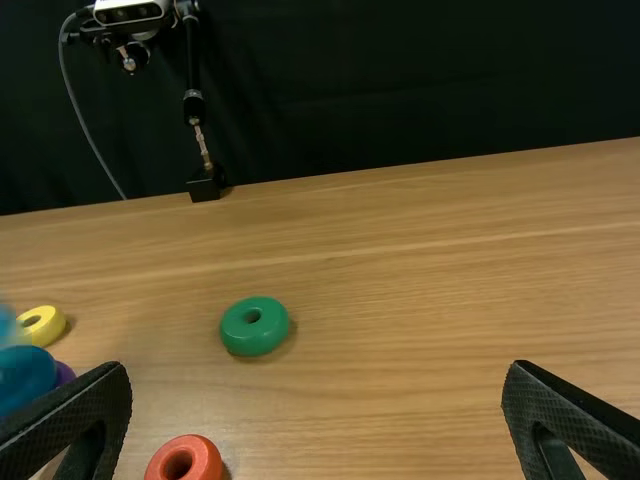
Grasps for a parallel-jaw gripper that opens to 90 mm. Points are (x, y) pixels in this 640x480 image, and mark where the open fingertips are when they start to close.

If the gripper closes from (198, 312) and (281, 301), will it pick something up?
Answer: No

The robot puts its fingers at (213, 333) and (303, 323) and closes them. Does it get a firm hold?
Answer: Yes

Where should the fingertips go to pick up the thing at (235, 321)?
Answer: [[210, 347], [301, 315]]

